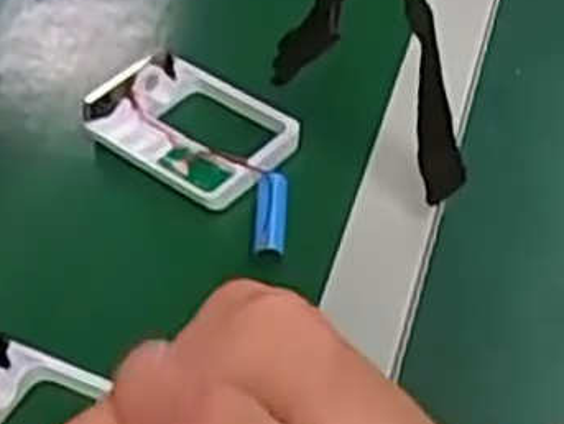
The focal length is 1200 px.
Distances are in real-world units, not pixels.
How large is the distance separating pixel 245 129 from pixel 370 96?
0.082 meters

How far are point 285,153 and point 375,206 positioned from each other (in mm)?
74

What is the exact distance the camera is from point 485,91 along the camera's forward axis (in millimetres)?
627

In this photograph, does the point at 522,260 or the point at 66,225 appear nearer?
the point at 522,260

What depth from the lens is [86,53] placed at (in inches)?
28.53

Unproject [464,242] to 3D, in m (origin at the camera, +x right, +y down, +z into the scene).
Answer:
(0.084, 0.014, 0.554)

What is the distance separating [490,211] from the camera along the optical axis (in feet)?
1.858

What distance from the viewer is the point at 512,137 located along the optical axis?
1.969 ft

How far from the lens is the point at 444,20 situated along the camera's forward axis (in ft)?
2.885

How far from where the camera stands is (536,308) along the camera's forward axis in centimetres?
52.4

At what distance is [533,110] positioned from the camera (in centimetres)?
61.6

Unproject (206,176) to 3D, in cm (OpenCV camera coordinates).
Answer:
(-3.8, -1.8, 60.3)

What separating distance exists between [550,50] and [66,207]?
28.9 centimetres

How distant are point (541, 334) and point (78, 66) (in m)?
0.350

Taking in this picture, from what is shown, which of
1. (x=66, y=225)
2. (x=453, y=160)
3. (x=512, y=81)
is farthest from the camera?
(x=66, y=225)

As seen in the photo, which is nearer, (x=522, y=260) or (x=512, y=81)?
(x=522, y=260)

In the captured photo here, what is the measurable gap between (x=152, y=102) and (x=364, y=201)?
0.146 metres

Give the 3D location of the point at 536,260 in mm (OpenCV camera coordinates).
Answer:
(116, 22, 543)

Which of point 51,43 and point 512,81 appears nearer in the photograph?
point 512,81

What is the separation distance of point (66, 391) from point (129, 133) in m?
0.154

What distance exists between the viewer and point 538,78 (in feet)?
2.071

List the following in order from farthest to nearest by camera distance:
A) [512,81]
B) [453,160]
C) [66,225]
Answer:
[66,225] > [512,81] > [453,160]

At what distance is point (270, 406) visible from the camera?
0.708 feet
